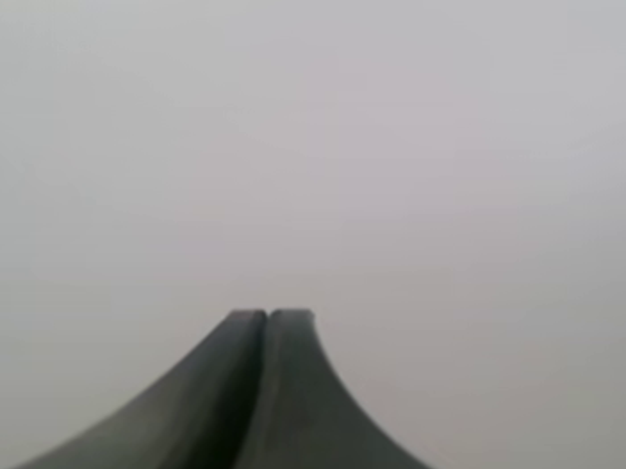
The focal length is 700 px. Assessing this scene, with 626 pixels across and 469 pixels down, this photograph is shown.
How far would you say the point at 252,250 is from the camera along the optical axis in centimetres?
54.6

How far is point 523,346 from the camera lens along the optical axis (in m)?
0.513

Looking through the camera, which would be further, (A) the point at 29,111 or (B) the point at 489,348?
(A) the point at 29,111

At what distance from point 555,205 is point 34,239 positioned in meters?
0.411

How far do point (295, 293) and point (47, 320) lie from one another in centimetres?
19.5

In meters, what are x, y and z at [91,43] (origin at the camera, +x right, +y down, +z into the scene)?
(-0.188, -0.163, 0.589)

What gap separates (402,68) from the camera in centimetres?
55.3

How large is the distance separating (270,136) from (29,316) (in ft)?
0.768

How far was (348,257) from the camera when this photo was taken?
1.760 feet

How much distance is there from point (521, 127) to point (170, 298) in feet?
1.000

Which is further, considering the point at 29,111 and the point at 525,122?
the point at 29,111

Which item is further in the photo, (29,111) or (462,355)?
(29,111)

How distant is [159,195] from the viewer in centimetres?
56.1

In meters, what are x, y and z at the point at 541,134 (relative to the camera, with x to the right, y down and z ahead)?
(0.180, -0.078, 0.532)

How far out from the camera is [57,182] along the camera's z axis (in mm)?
572

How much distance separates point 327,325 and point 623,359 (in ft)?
0.718

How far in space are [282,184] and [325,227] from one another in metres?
0.049

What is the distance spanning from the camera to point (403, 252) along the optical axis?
1.746ft

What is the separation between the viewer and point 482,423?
509 millimetres

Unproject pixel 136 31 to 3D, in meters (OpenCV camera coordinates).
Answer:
(-0.150, -0.173, 0.586)

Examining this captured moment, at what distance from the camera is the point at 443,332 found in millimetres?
521
